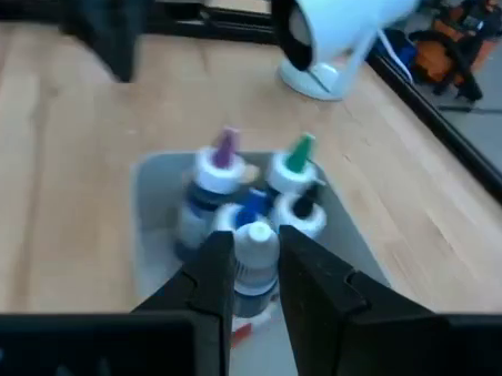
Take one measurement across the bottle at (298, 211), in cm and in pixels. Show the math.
Real size ≈ 2.9 cm
Endpoints: (271, 214), (322, 209)
Size in pixels = √((322 − 271)² + (214 − 209)²) = 51 px
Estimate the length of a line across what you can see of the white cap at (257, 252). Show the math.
Real size ≈ 2.2 cm
Endpoints: (257, 222), (257, 295)
Size in pixels = 295 − 222 = 73 px
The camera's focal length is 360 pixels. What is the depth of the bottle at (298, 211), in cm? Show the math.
Distance from the camera = focal length × real size / size in pixels = 360 × 2.9 / 51 = 20.5 cm
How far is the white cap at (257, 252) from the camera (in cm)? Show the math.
Distance from the camera = focal length × real size / size in pixels = 360 × 2.2 / 73 = 10.8 cm
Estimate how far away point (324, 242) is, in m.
0.26
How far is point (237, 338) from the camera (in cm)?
24.2
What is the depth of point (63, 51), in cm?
44.1
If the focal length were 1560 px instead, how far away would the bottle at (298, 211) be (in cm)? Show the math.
Distance from the camera = focal length × real size / size in pixels = 1560 × 2.9 / 51 = 88.7 cm
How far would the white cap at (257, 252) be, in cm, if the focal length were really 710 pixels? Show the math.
Distance from the camera = focal length × real size / size in pixels = 710 × 2.2 / 73 = 21.4 cm
